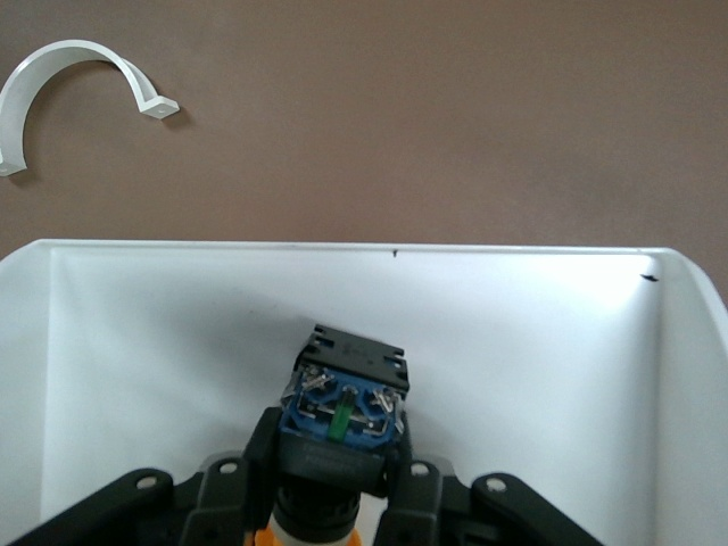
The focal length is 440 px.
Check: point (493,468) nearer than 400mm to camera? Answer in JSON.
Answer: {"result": true}
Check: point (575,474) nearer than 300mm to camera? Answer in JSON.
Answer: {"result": true}
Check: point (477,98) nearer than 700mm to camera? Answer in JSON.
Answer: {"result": true}
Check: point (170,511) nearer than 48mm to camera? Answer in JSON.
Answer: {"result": false}
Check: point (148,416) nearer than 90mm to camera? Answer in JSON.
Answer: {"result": false}
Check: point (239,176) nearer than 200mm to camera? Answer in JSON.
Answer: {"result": false}
